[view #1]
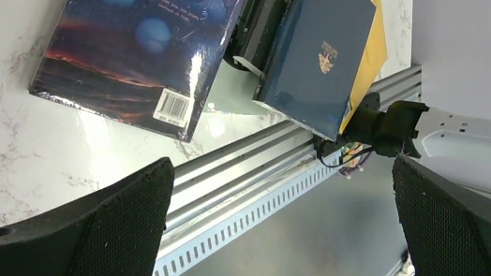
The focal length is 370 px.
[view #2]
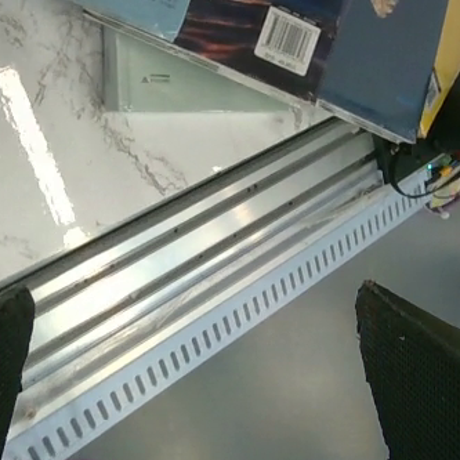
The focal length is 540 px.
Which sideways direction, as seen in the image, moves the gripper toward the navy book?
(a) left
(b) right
b
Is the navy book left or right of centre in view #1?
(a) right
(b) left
b
